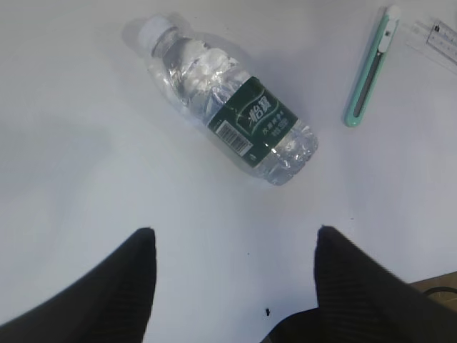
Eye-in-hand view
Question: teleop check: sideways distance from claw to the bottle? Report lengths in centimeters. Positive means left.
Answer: 2.0

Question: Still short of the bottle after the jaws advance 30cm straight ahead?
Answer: No

